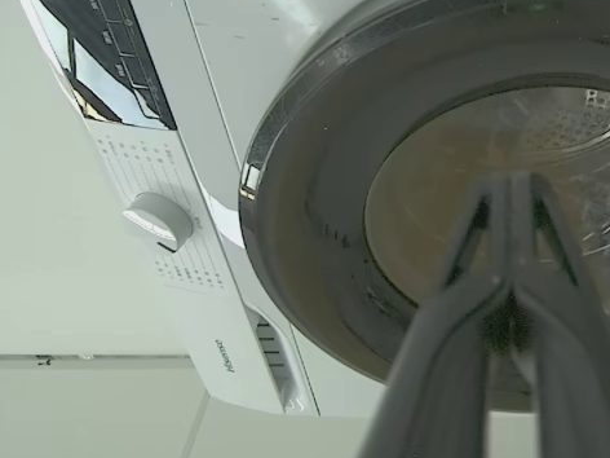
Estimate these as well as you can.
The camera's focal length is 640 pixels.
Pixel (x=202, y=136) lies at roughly fifty-three centimetres from the camera.
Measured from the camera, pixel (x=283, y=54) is forty-six centimetres away.
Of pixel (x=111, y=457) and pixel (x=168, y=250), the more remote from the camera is pixel (x=111, y=457).
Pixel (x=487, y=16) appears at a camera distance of thirty-four centimetres.
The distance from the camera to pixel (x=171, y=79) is fifty centimetres.
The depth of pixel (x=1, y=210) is one hundred forty-eight centimetres.
